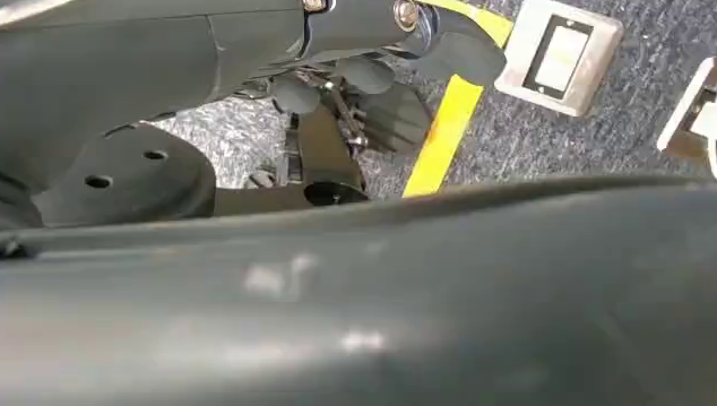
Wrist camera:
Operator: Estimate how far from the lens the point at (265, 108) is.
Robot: 24.8 in
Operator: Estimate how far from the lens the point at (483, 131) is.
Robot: 22.5 in
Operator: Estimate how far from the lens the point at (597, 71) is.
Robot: 20.4 in
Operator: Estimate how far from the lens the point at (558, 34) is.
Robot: 20.2 in
